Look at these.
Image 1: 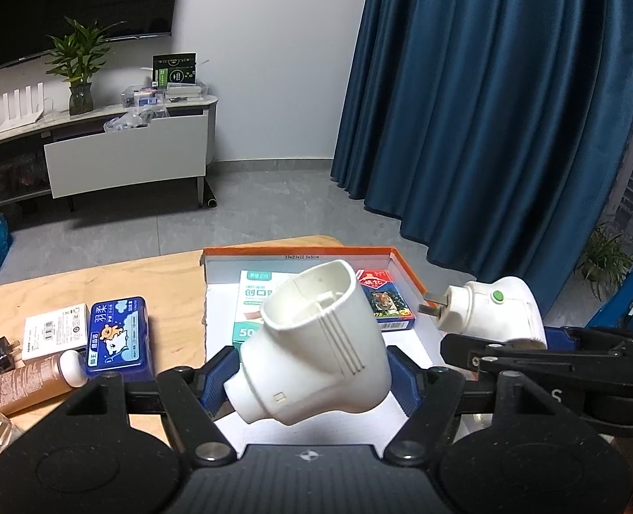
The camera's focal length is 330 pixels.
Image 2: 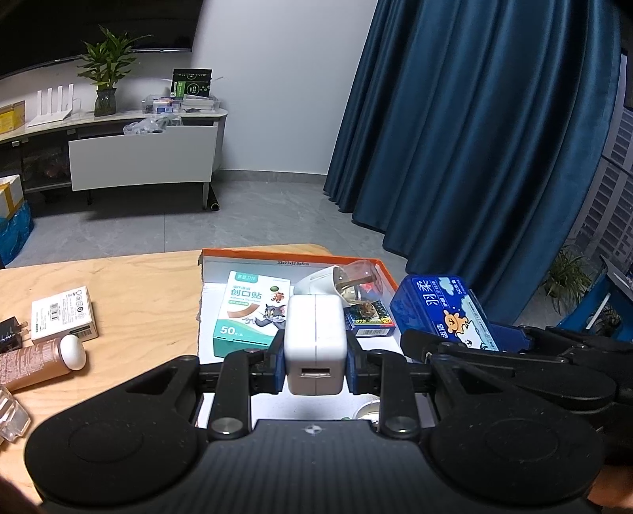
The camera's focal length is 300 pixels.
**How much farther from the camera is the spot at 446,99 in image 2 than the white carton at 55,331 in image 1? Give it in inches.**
28.5

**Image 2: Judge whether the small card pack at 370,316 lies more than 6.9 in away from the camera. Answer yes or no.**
Yes

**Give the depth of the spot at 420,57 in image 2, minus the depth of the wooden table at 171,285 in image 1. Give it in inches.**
25.4

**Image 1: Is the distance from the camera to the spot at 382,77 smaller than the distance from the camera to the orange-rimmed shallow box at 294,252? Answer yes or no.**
No

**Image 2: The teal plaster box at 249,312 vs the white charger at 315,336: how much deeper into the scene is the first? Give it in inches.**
6.2

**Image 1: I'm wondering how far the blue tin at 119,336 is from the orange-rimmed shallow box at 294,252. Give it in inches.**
8.2

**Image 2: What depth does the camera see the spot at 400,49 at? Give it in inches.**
43.6

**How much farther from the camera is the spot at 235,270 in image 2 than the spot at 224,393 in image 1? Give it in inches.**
8.9

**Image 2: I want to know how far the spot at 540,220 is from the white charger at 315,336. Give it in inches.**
36.6

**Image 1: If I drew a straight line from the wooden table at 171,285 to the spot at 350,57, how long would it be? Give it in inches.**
63.6

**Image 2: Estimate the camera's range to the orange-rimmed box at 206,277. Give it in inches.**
13.4

